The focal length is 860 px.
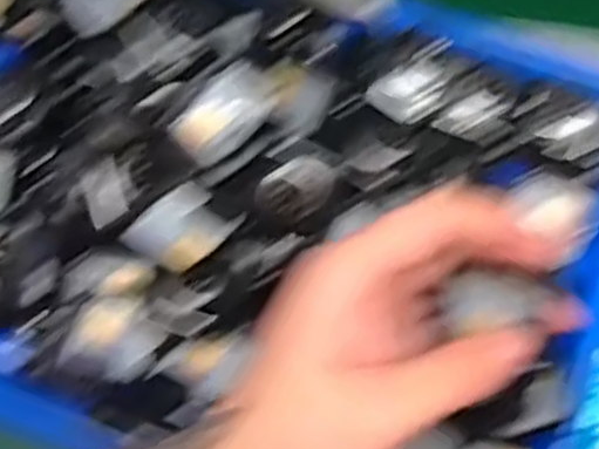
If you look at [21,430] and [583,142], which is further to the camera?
[21,430]

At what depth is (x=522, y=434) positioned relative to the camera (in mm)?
346

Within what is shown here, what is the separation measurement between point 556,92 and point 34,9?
0.858 feet

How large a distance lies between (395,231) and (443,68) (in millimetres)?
144

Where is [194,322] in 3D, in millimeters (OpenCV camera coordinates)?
(-43, 42, 375)

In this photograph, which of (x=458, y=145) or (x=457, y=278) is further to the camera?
(x=458, y=145)

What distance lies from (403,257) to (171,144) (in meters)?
0.160

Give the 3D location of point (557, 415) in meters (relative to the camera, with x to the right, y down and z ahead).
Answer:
(0.108, 0.080, 0.348)

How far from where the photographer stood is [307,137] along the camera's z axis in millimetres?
394

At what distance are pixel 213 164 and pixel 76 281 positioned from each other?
79mm

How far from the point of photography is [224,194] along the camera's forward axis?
1.286 feet

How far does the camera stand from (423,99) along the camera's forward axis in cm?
39.9

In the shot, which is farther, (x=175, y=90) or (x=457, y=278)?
(x=175, y=90)

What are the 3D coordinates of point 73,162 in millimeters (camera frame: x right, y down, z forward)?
(-102, -29, 418)

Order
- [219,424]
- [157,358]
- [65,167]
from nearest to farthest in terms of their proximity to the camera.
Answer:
[219,424]
[157,358]
[65,167]

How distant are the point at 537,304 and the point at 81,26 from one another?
260 mm

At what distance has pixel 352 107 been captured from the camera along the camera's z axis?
0.397 meters

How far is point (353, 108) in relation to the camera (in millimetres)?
397

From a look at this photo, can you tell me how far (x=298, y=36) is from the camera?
423 mm

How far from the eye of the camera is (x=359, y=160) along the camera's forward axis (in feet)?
1.299

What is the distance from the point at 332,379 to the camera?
0.267 m

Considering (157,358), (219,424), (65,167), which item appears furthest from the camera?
(65,167)

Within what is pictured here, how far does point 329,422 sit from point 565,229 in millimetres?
185
